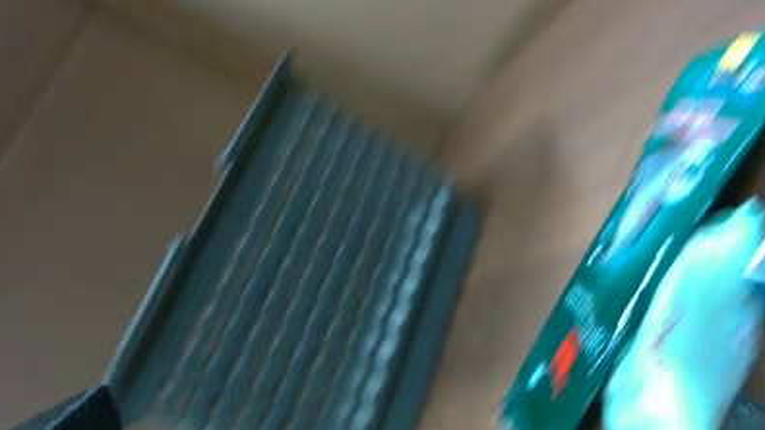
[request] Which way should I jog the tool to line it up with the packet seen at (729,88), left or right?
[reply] right
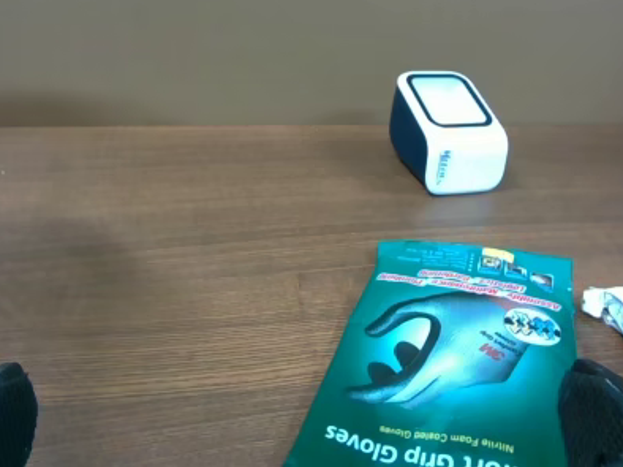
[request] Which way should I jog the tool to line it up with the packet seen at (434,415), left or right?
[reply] right
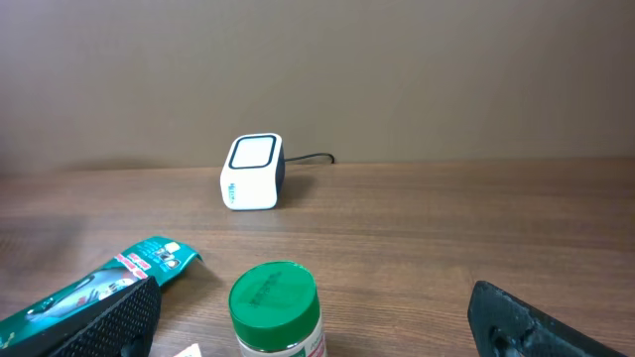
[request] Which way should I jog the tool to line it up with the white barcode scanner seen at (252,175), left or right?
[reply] left
